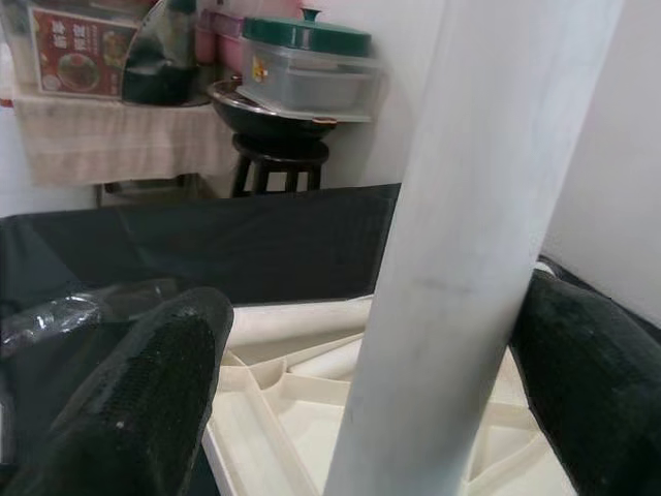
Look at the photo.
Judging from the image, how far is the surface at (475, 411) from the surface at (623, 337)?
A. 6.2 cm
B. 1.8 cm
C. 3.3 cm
C
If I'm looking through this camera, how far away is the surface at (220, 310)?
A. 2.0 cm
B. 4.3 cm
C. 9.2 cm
C
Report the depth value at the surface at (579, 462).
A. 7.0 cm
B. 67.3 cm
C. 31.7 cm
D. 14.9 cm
A
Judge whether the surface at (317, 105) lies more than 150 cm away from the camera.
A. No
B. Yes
A
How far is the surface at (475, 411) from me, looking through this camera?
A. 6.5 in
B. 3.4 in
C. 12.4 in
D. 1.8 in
B
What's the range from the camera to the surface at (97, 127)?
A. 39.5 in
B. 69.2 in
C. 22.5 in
A
